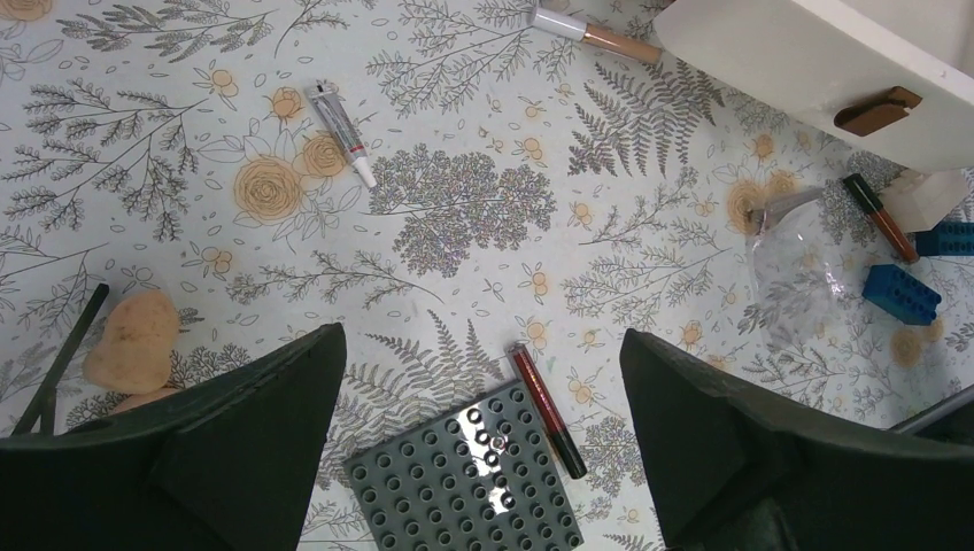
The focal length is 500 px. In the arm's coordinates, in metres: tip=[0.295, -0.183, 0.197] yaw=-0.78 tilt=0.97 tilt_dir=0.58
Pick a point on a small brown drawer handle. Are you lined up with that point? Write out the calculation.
Small brown drawer handle: at (878, 111)
Spot straight below the gripper: (401, 325)
Gap right in the picture: about 0.260 m
Gap up in the picture: about 0.129 m
Picture right, in the arm's axes = (cos(yaw), sin(yaw)) = (cos(-0.78), sin(-0.78)) = (0.711, -0.703)
Picture up, in the arm's axes = (-sin(yaw), cos(yaw)) = (0.703, 0.711)
Move = gap right * picture right + gap up * picture up = 0.260 * (0.711, -0.703) + 0.129 * (0.703, 0.711) = (0.276, -0.091) m
Target = tip + move = (0.295, -0.183) + (0.276, -0.091) = (0.571, -0.274) m
Distance to move = sqrt(0.276^2 + (-0.091)^2) = 0.291 m
Lined up (within 0.02 m)? 0.291 >= 0.02, so no
